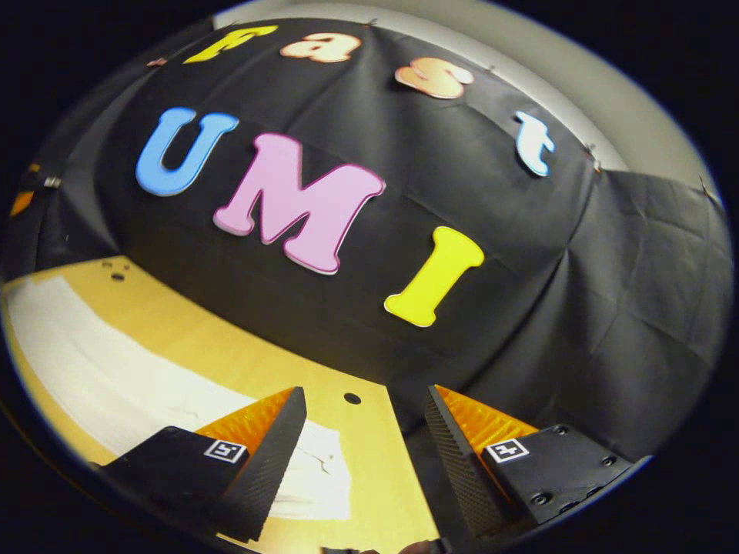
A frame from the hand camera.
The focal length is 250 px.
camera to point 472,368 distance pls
around 30.3 in
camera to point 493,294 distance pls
around 27.3 in
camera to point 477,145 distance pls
around 20.7 in
